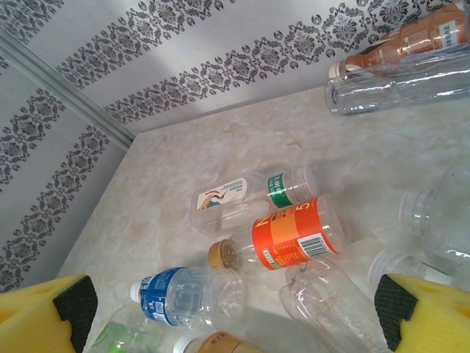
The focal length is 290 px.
From the camera's view, would pushing the orange-labelled bottle near (294, 235) on its right side make it slide toward the blue-labelled bottle near (176, 294)?
=> yes
Would a leftward swipe starting at the blue-labelled bottle near (176, 294), as seen by the camera, head toward the white-and-green-labelled bottle near (250, 195)?
=> no
If you rotated this photo by 180 degrees, would the blue-labelled bottle near (176, 294) be the higher of the two, compared with the orange-labelled bottle near (294, 235)?
=> yes
